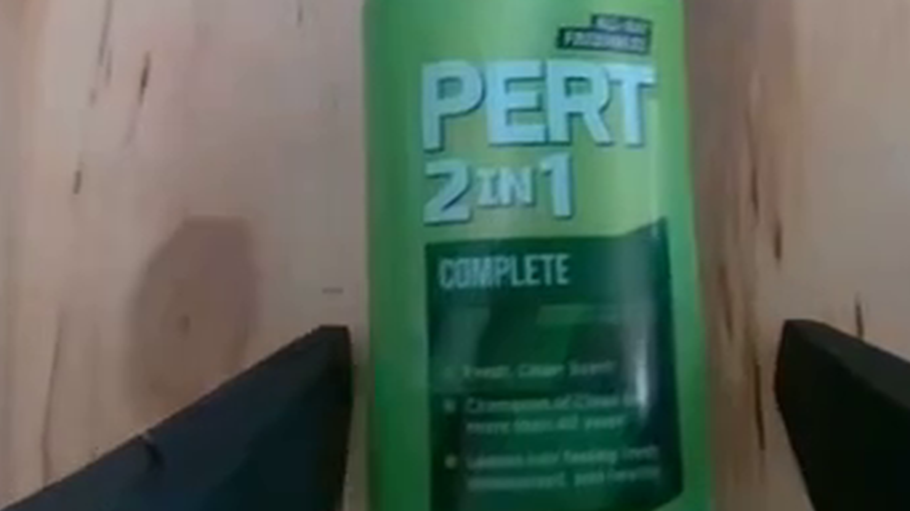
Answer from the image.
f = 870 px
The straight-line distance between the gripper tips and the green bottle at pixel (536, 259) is 34mm.
